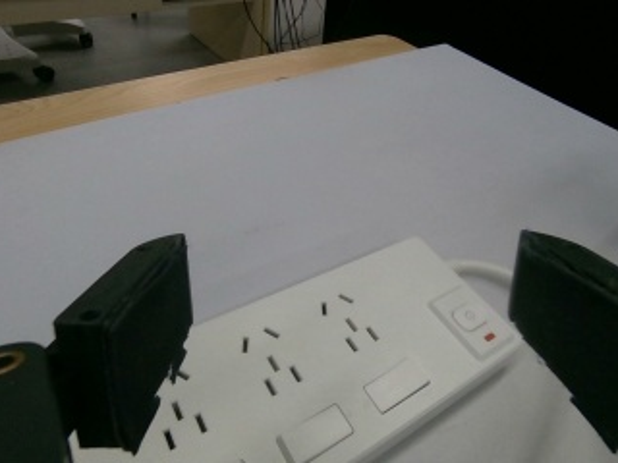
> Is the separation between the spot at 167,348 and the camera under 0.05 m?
no
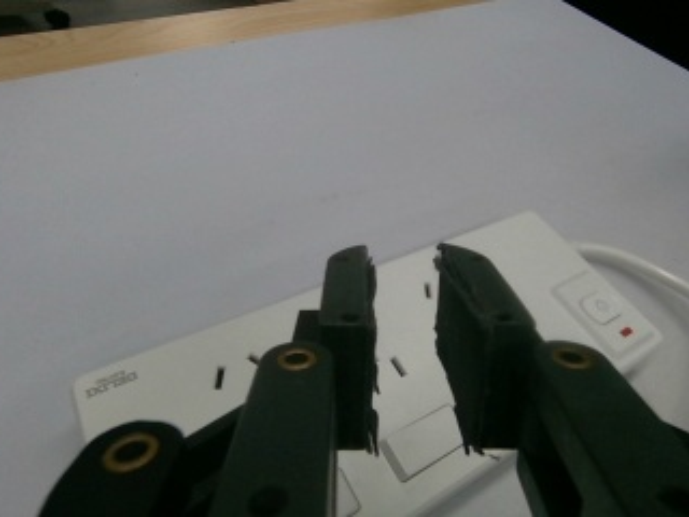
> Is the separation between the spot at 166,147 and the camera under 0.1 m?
no
